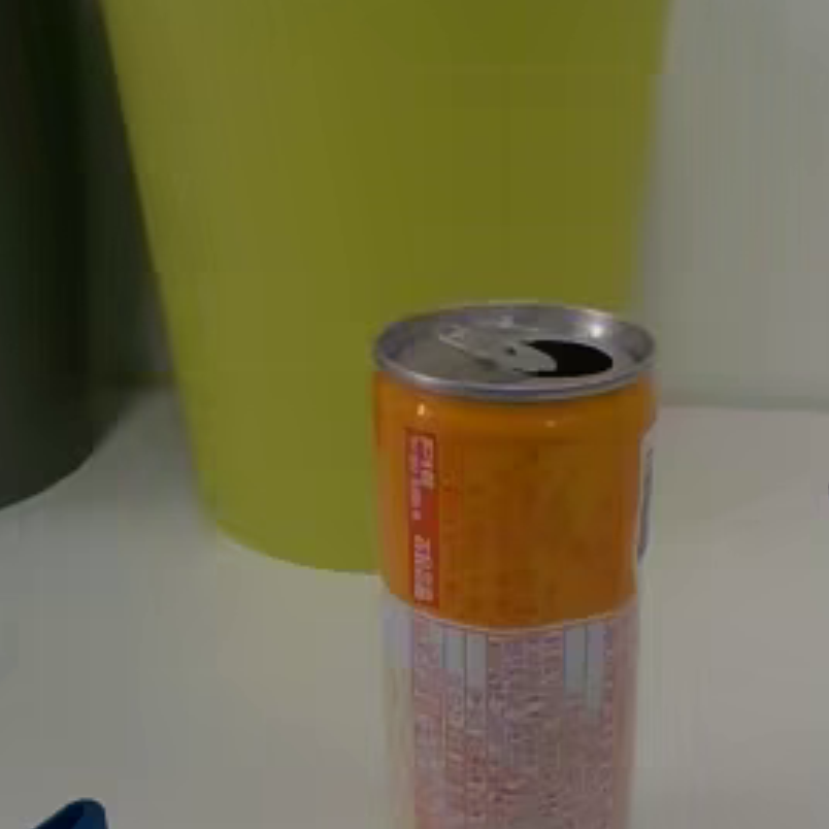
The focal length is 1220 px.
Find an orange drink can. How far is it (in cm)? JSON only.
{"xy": [515, 487], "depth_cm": 20.4}
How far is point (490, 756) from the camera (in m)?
0.227
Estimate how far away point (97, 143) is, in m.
0.494
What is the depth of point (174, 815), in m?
0.299
